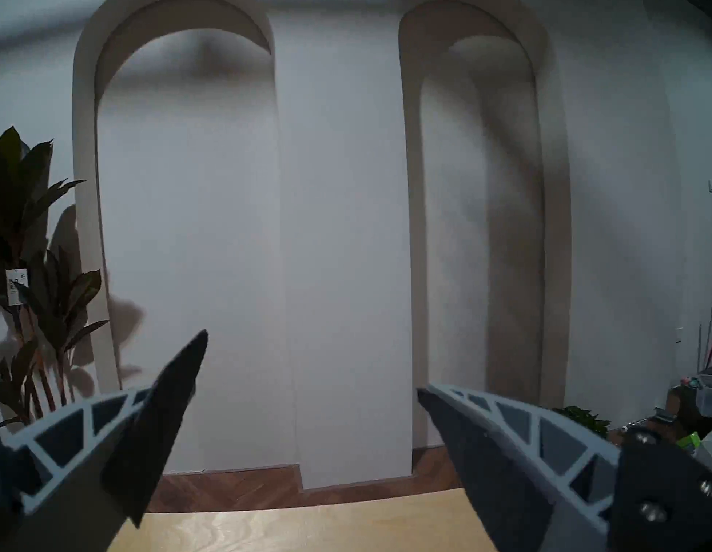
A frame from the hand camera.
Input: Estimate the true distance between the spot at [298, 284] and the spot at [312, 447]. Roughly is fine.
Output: 0.7 meters
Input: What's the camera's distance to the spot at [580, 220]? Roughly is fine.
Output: 1.6 meters
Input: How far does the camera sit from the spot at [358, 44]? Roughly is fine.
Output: 1.3 meters
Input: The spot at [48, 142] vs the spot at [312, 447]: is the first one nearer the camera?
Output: Yes
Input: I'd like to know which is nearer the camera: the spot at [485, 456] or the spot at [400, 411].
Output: The spot at [485, 456]
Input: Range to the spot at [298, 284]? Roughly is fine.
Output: 1.4 meters
